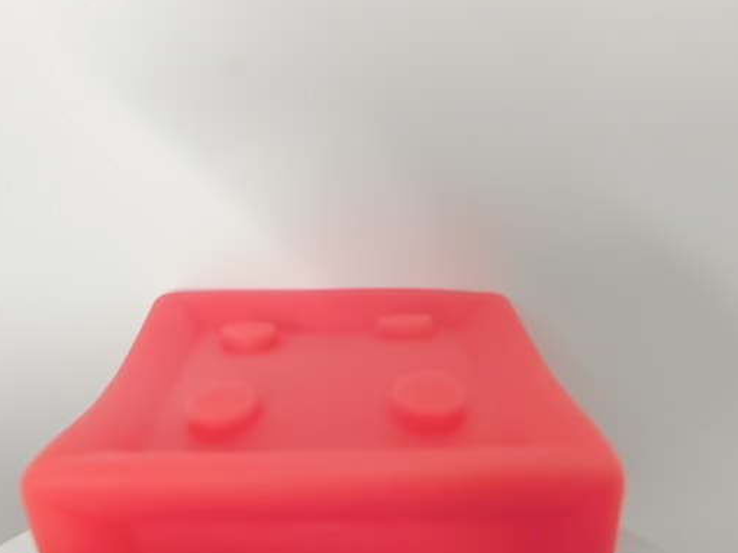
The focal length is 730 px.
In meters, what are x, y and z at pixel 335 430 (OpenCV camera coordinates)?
(-0.004, 0.016, 0.078)

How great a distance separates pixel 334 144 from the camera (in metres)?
0.11

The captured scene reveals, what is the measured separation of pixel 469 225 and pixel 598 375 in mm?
34

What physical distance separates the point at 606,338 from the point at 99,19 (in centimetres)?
9.1

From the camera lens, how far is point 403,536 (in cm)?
7.3

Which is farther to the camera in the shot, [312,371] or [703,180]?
[703,180]

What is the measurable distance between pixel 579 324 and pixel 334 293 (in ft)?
0.13

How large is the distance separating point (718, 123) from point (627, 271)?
0.03 m

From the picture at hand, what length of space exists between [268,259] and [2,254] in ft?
0.14

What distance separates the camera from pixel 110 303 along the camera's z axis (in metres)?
0.12

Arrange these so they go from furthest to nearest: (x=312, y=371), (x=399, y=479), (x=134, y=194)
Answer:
(x=134, y=194)
(x=312, y=371)
(x=399, y=479)

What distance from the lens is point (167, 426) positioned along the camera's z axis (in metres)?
0.08

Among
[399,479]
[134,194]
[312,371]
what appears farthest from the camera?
[134,194]

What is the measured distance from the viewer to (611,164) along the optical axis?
0.11 m

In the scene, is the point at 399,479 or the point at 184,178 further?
the point at 184,178

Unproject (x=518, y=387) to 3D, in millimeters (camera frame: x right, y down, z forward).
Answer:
(18, 13, 87)

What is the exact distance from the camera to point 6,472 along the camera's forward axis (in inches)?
4.89

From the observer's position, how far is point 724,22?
107 mm

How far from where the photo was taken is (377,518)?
72 mm

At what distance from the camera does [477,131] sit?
110 millimetres

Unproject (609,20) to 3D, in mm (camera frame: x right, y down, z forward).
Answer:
(34, -36, 107)

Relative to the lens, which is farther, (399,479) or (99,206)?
(99,206)
